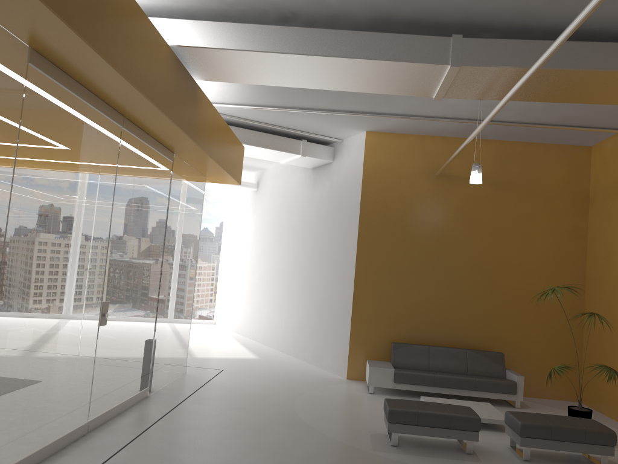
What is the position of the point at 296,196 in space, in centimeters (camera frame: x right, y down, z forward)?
(-28, -81, 1230)

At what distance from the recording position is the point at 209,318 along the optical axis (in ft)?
54.6

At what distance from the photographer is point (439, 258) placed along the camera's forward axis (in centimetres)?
958

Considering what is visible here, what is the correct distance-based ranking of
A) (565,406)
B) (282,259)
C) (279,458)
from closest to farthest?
(279,458), (565,406), (282,259)

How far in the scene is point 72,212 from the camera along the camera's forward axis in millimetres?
4793

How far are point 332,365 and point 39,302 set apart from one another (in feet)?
21.3

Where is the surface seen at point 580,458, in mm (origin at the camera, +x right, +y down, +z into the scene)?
(3035, 2535, 5988)

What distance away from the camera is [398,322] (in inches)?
375

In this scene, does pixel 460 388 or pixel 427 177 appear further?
pixel 427 177

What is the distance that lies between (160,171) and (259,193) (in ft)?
25.0

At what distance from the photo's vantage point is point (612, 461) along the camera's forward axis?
19.7 feet

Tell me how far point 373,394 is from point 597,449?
3454 mm

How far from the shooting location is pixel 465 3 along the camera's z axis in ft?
16.9

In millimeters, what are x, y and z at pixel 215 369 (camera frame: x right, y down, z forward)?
(-1644, 2406, 9378)

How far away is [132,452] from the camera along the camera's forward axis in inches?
197

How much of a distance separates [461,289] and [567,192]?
2555mm

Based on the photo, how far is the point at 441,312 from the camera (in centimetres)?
949

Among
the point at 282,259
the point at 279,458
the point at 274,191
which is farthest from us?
the point at 274,191

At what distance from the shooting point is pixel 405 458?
547cm

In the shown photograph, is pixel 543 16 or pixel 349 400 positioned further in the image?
pixel 349 400

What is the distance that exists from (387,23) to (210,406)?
199 inches

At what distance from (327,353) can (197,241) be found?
3361 mm

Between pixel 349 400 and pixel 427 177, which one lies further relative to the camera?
pixel 427 177
